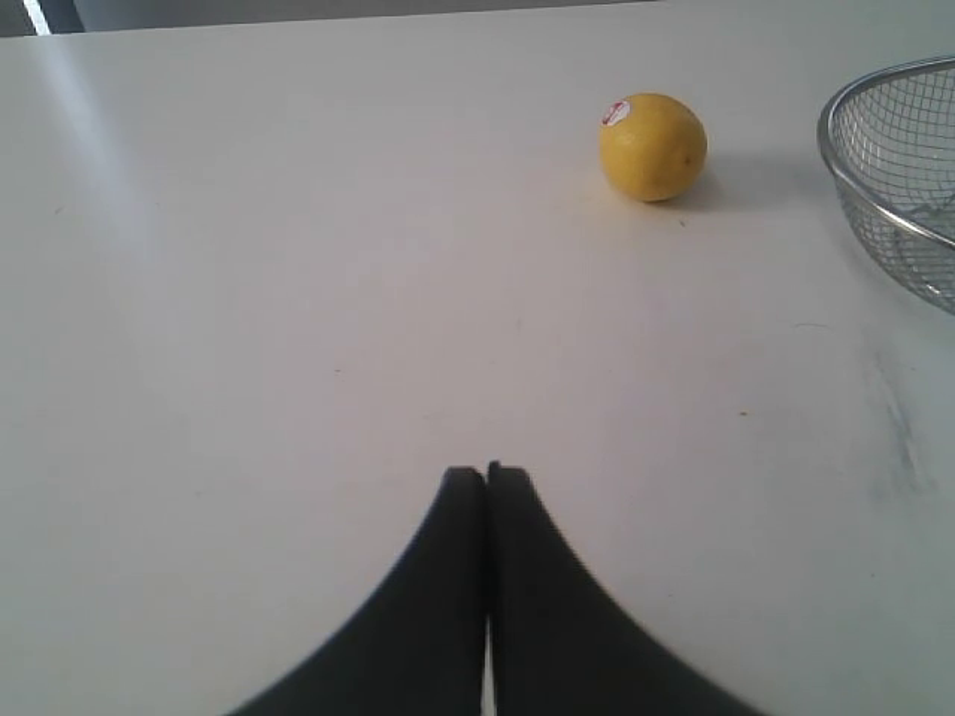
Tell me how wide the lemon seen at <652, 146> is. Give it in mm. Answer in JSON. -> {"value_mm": 56}
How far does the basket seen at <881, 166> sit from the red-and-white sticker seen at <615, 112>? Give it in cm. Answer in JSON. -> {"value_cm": 14.5}
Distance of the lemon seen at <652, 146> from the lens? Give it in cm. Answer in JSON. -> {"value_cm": 38.2}
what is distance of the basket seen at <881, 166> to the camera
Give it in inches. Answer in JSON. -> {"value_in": 15.7}
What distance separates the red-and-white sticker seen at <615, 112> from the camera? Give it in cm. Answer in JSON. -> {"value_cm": 39.9}
